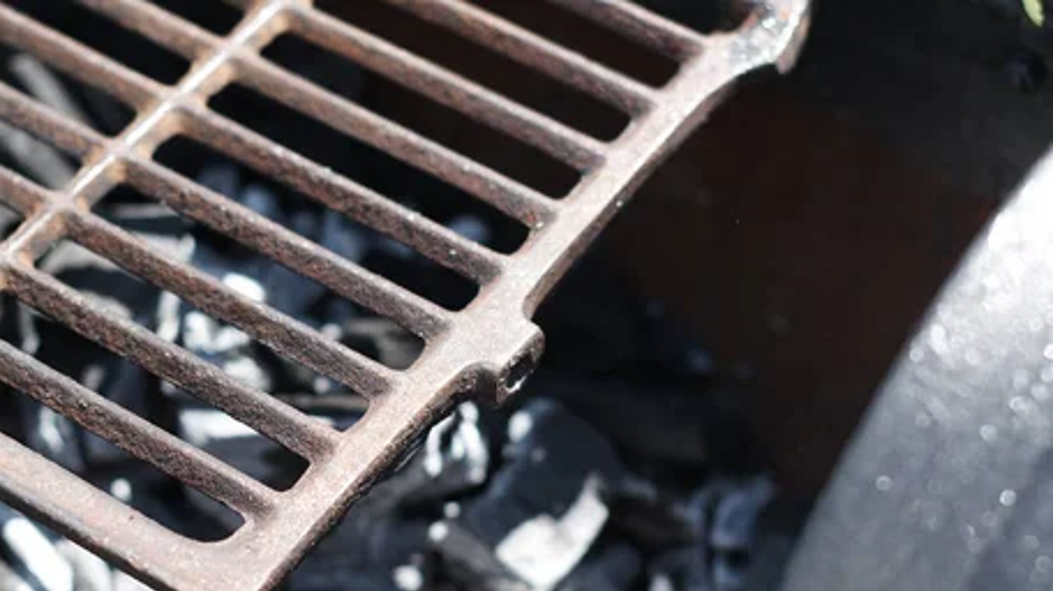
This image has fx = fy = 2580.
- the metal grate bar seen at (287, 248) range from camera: 58 cm.
